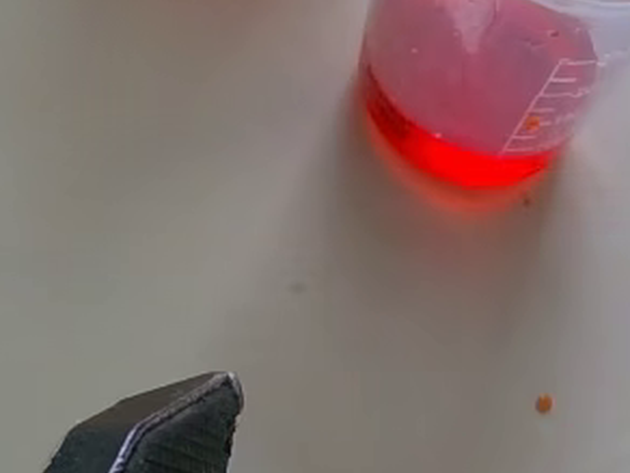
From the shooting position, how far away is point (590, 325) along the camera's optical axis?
0.233 m

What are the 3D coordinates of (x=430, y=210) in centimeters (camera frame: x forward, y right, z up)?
(24.2, 3.3, 0.7)

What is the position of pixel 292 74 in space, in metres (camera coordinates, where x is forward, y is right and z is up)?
(0.254, -0.006, 0.045)

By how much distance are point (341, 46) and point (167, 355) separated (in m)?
0.104

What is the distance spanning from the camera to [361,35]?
261 millimetres

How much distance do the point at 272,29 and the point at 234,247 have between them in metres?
0.069

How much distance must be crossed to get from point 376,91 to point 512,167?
0.140 feet

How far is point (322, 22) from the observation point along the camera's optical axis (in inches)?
10.30

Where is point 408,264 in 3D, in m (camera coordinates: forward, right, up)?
(0.235, 0.026, -0.008)

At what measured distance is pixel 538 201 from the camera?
246mm

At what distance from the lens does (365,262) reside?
23.4 cm

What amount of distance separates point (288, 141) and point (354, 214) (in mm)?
28

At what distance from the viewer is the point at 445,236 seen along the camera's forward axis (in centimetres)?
23.9

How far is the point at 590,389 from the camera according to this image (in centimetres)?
22.5

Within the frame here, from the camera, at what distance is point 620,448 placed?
0.718 ft

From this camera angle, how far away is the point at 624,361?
0.751 feet

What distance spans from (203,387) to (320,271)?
0.140m

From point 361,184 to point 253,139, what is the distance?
32 mm
